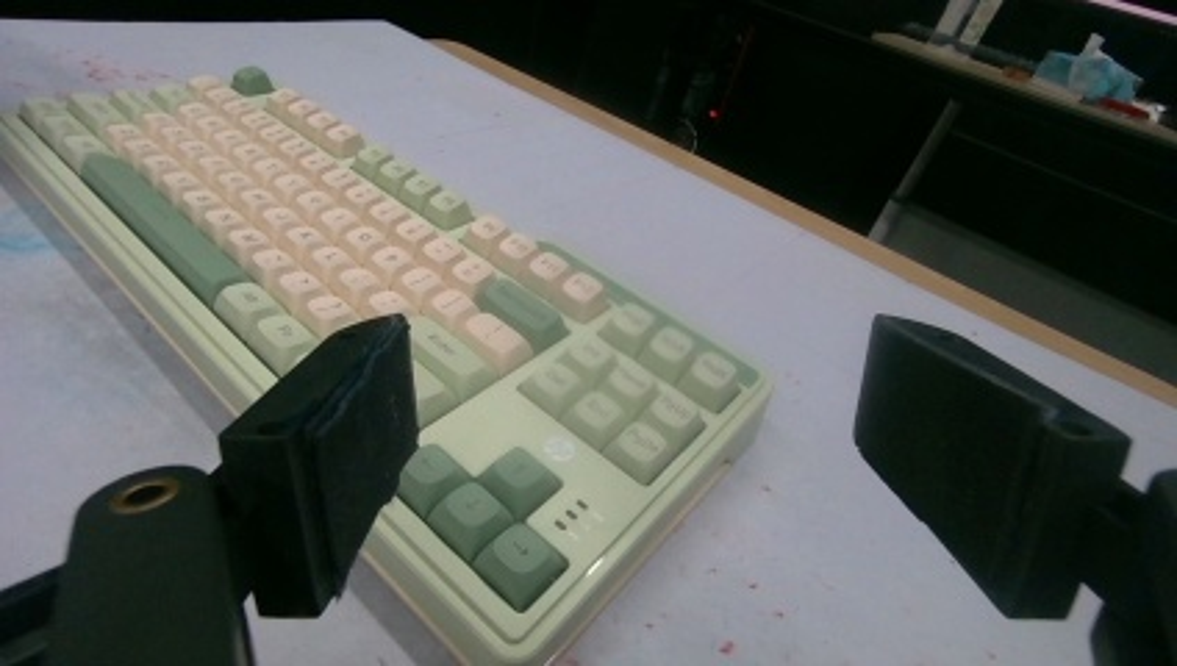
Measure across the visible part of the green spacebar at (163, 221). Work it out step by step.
True size ≈ 1.8 cm
Endpoints: (144, 241), (175, 210)
Size in pixels = √((175 - 144)² + (241 - 210)²) = 44 px
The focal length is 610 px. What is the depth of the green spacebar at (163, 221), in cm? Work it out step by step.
Distance = focal length · true size / size in pixels = 610 · 1.8 / 44 = 25.0 cm
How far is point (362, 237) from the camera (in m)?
0.261
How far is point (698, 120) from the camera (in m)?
2.006
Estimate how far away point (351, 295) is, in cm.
23.2
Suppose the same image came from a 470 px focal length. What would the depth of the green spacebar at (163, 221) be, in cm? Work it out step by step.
Distance = focal length · true size / size in pixels = 470 · 1.8 / 44 = 19.2 cm
